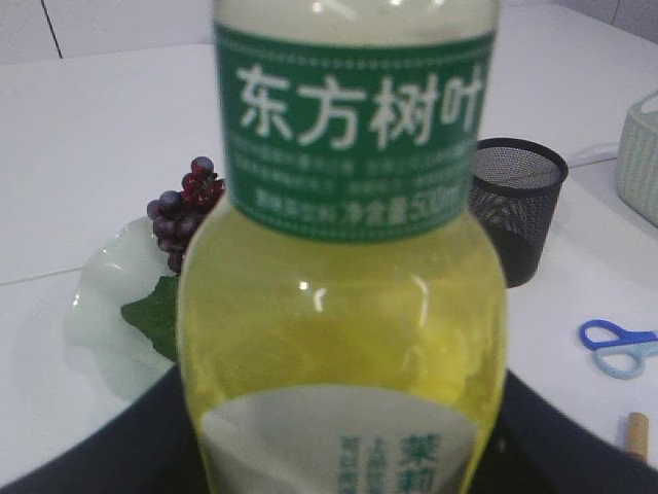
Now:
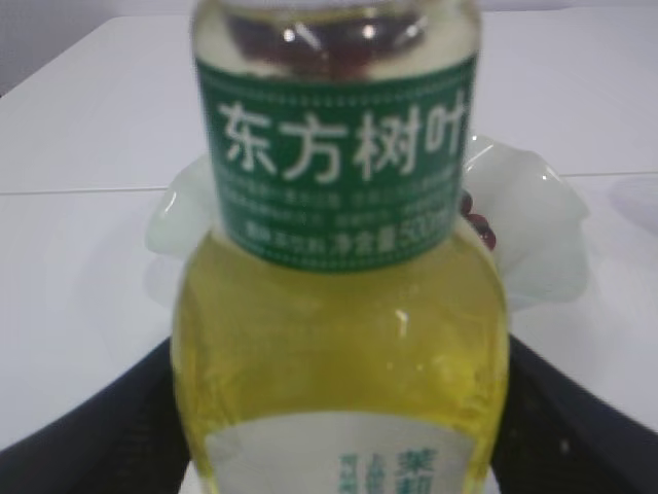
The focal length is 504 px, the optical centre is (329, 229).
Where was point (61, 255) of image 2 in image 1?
out of view
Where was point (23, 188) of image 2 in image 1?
out of view
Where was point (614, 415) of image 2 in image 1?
on the gripper
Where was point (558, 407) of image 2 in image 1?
on the gripper
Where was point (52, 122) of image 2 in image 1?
out of view
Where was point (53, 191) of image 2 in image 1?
out of view
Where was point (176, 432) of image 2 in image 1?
on the gripper
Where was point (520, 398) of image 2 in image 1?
on the gripper
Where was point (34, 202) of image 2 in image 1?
out of view
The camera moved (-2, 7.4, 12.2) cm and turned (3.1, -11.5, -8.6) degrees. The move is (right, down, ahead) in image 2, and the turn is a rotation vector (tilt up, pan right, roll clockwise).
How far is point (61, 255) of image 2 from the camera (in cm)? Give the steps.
Same point in image 1: out of view, so can't triangulate
Depth ≈ 31.2 cm
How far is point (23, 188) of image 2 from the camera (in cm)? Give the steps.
Same point in image 1: out of view, so can't triangulate
Depth ≈ 38.2 cm
